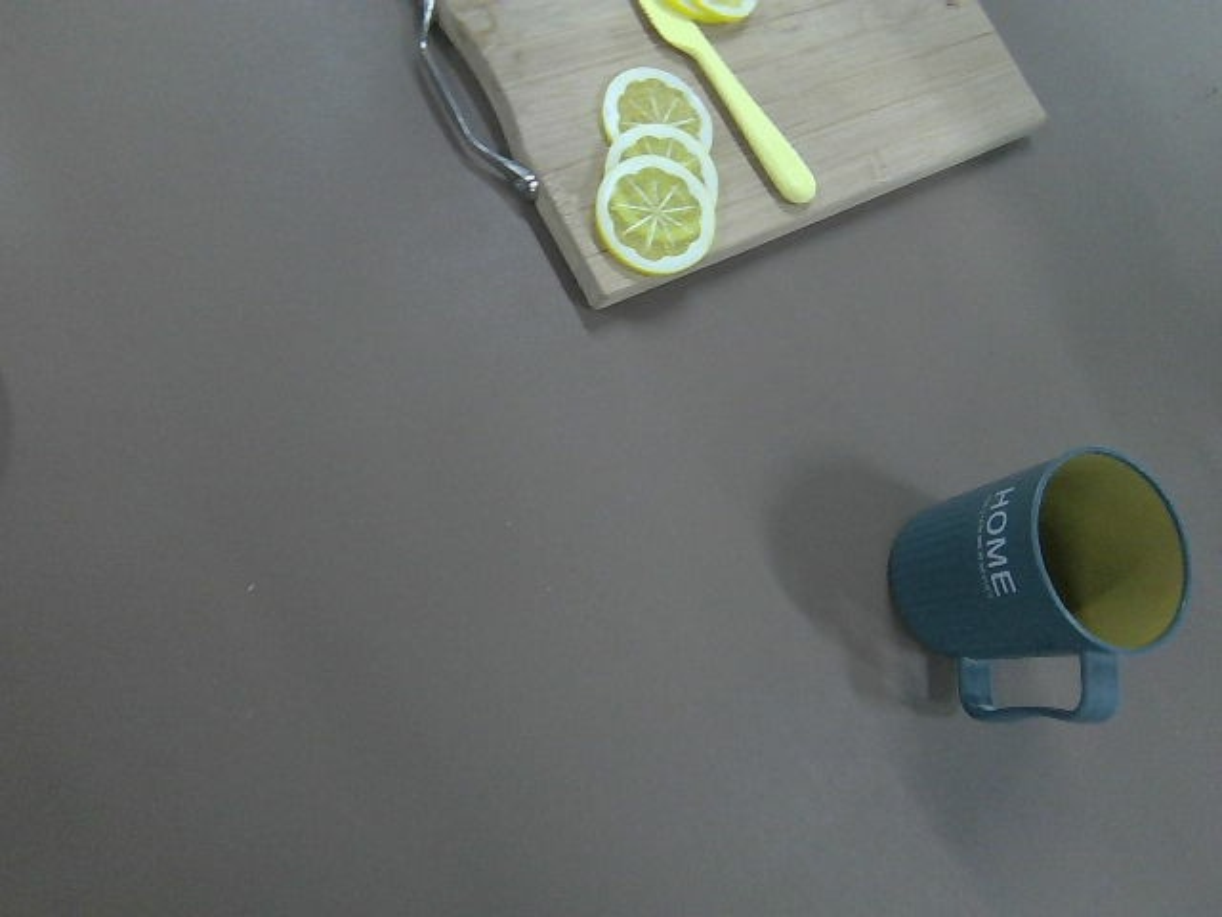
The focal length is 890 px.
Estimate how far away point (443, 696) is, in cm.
34.8
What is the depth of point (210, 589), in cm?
33.2
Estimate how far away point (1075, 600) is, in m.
0.411
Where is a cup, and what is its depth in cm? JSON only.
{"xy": [1058, 558], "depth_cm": 42.2}
